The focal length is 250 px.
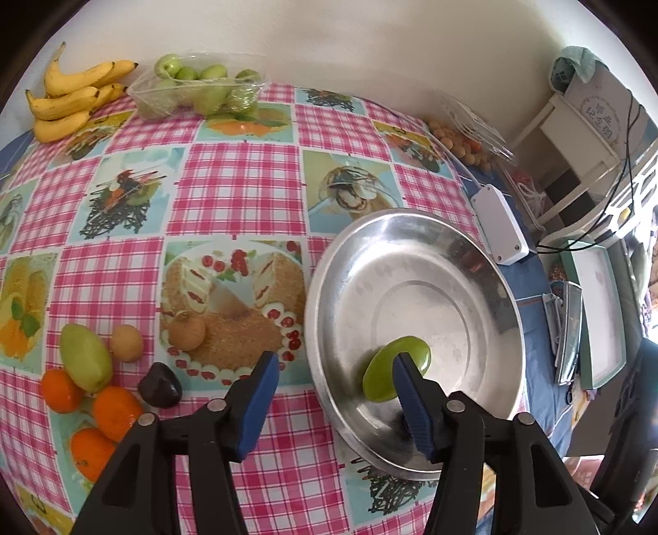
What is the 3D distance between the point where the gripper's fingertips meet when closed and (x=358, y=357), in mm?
62

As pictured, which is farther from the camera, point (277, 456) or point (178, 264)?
point (178, 264)

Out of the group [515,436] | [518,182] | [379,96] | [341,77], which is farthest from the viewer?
[518,182]

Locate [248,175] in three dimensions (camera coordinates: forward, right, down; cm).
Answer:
(22.0, -8.3, -11.3)

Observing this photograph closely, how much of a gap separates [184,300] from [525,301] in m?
0.416

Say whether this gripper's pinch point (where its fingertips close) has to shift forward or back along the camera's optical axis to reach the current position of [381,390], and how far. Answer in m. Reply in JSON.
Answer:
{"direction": "forward", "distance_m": 0.030}

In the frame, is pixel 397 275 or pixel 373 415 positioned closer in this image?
pixel 373 415

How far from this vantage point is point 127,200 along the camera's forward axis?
0.170 meters

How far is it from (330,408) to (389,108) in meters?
0.495

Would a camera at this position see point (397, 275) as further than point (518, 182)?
No

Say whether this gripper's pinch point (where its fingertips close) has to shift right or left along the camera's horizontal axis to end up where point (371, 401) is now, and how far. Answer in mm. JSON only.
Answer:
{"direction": "right", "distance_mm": 28}

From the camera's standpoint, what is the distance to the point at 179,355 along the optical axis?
5.81 inches

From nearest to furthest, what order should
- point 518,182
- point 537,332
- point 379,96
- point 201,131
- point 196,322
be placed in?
point 196,322, point 201,131, point 537,332, point 379,96, point 518,182

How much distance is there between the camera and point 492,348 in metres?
0.231

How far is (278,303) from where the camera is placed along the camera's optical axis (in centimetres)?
18.5

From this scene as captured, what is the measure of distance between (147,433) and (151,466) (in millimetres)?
15

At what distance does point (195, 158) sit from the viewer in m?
0.208

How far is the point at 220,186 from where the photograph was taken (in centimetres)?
20.6

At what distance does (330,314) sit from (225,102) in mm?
276

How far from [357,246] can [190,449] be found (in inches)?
7.01

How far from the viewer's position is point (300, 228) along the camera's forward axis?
0.707 feet

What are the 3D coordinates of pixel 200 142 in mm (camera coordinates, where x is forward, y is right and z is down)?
(217, -147, -164)

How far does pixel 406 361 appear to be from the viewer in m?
0.106

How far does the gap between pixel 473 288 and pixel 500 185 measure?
34.1cm

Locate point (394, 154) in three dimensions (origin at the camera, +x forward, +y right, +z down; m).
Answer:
(0.305, 0.084, -0.187)

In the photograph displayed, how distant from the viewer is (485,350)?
23.1 cm

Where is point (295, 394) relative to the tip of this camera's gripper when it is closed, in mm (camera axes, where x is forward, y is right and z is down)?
(33, -26, 38)
